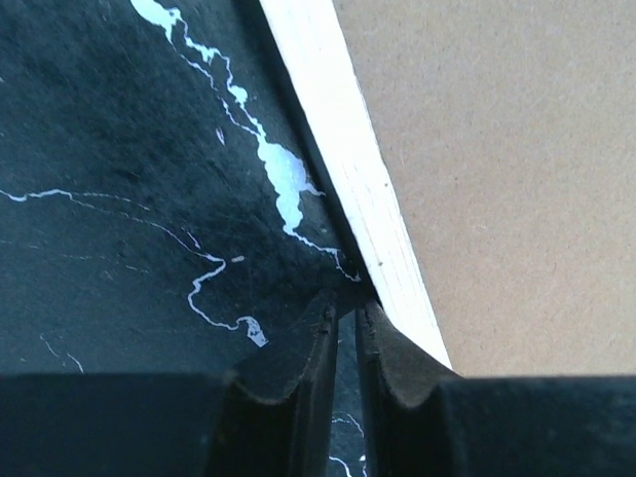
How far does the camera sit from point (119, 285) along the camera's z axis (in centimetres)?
12.9

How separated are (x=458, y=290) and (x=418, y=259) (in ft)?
0.075

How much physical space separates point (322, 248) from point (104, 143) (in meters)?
0.066

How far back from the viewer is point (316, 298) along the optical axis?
0.437 feet

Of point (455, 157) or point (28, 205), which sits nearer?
point (28, 205)

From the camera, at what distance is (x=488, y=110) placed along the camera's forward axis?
0.432ft

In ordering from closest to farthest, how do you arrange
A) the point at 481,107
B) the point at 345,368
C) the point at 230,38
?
1. the point at 230,38
2. the point at 481,107
3. the point at 345,368

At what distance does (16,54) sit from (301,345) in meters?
0.089

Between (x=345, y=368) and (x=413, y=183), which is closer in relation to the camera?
(x=413, y=183)

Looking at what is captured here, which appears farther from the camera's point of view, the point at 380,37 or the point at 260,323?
the point at 260,323

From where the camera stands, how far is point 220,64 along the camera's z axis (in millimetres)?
113

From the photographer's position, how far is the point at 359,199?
12.5cm

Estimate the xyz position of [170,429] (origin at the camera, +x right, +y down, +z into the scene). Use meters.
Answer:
(-0.010, 0.014, 0.032)

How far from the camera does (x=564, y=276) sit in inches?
6.58

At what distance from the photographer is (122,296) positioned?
131 mm

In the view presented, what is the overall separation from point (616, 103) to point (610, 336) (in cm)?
10.7

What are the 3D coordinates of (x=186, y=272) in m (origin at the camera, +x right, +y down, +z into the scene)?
(-0.038, 0.010, 0.133)

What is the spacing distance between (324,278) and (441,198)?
0.150ft

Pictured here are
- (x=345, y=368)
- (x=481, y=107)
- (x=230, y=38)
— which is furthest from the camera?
(x=345, y=368)

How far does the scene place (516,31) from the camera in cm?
12.4

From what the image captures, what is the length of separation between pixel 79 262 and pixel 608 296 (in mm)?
196

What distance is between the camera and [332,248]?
5.60 inches

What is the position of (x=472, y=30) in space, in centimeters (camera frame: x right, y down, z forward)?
(4.3, -5.8, 12.1)
